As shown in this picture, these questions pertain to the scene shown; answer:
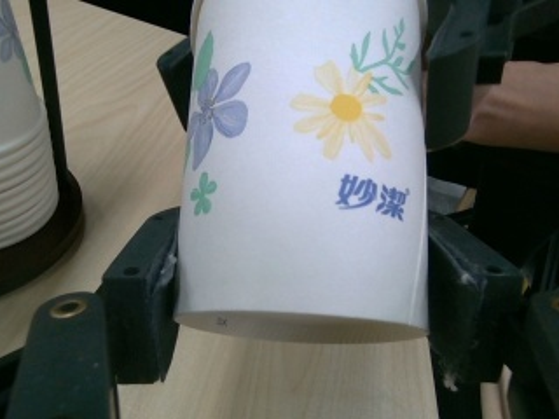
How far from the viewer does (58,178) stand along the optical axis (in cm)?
19.5

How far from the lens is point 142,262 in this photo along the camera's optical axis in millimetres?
72

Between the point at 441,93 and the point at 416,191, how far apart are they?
0.070 ft

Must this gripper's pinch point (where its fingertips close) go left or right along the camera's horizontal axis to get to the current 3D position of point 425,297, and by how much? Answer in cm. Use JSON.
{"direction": "right", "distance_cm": 2.7}

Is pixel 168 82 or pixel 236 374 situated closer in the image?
pixel 168 82

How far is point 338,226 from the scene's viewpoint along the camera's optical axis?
69 millimetres

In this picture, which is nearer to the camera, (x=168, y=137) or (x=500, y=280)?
(x=500, y=280)

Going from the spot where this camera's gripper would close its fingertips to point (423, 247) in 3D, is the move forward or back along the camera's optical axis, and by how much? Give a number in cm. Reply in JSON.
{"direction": "back", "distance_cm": 3.5}

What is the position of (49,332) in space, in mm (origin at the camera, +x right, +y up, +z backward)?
(-37, -20, -59)

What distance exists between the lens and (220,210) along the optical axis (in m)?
0.073

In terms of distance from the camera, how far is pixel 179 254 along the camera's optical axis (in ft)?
0.264

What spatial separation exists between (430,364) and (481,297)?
152 millimetres

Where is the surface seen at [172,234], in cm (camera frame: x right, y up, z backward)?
(-2.4, -0.6, -8.5)

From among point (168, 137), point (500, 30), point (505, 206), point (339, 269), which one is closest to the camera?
point (339, 269)

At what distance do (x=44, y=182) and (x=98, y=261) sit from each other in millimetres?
47

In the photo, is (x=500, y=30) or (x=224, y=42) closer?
(x=224, y=42)

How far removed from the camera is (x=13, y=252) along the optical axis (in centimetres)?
16.6

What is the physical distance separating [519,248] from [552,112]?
15.3 cm

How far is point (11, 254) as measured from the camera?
0.165 meters

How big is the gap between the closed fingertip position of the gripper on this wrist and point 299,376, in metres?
0.094

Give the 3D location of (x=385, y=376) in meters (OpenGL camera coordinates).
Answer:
(0.052, -0.082, -0.189)

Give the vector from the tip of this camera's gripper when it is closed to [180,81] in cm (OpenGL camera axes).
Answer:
(-3.5, 4.9, -0.6)

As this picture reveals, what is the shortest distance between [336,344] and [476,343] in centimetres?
12.9

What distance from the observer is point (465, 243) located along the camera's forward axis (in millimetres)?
83

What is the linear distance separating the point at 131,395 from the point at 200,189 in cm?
11.5

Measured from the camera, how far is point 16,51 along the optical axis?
0.449ft

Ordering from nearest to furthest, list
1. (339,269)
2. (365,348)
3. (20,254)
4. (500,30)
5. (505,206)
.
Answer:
(339,269), (500,30), (20,254), (365,348), (505,206)
